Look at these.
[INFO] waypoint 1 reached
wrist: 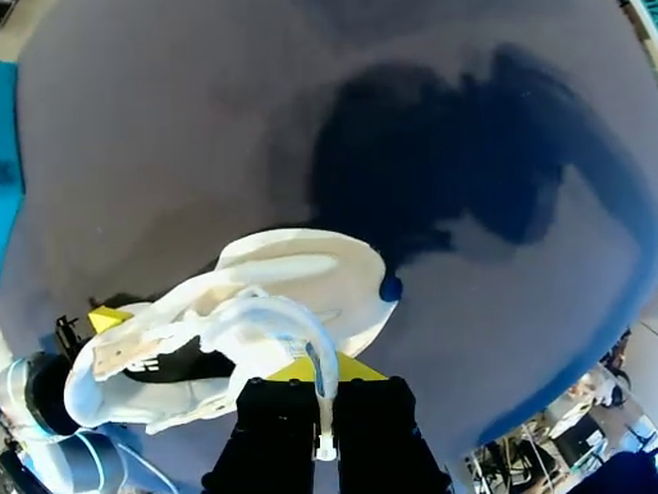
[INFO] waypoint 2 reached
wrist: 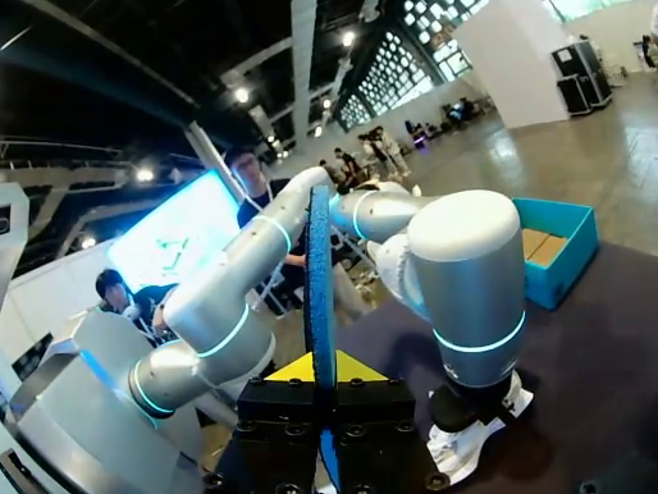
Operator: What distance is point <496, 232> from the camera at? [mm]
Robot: 158 mm.
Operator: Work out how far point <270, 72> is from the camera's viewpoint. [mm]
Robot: 5289 mm.
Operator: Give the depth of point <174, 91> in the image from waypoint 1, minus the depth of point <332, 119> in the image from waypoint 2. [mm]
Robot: -6924 mm.
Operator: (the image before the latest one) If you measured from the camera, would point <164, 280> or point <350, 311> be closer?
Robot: Point <350, 311>.
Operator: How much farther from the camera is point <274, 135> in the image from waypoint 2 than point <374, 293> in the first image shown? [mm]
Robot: 6837 mm.
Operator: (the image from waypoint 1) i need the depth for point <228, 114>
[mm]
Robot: 172 mm.
